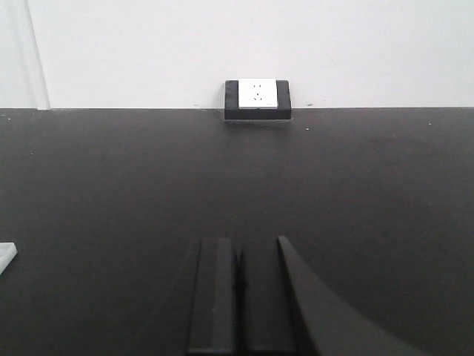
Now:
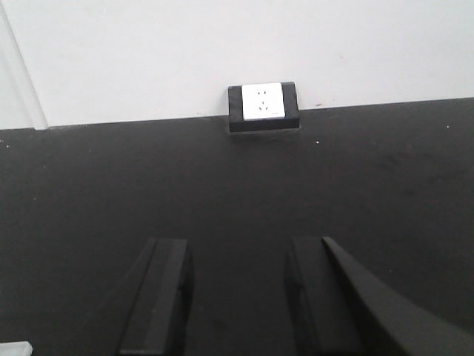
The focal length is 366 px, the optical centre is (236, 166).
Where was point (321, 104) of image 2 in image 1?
[311, 105]
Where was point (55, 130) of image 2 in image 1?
[56, 112]
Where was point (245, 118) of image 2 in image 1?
[240, 106]
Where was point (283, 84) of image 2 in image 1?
[277, 81]
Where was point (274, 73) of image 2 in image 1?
[268, 71]
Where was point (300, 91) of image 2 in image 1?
[293, 90]
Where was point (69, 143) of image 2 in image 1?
[69, 120]
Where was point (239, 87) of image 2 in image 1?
[236, 81]
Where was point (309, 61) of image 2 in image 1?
[302, 61]
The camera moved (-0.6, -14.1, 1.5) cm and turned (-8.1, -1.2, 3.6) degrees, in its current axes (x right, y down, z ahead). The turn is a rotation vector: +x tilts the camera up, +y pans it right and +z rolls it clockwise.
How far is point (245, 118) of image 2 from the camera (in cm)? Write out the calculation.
Same point in image 1: (240, 106)
Lens distortion: small
With the camera's turn undone = (240, 106) rotated by (8.1, 1.2, -3.6) degrees = (242, 51)
Disparity in y = 51 - 118 = -67 px
Pixels from centre = 51 - 166 = -115 px
Depth = (focal length * move down - pixels from centre * move ahead) / disparity = (366 * (-14.1) - (-115) * 1.5) / (-67) = (-5160.6 - (-172.5)) / (-67) = -4988.1 / (-67) = 74.4 cm
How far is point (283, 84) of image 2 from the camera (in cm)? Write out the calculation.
Same point in image 1: (277, 81)
Lens distortion: small
With the camera's turn undone = (277, 81) rotated by (8.1, 1.2, -3.6) degrees = (279, 21)
Disparity in y = 21 - 84 = -63 px
Pixels from centre = 21 - 166 = -145 px
Depth = (focal length * move down - pixels from centre * move ahead) / disparity = (366 * (-14.1) - (-145) * 1.5) / (-63) = (-5160.6 - (-217.5)) / (-63) = -4943.1 / (-63) = 78.5 cm
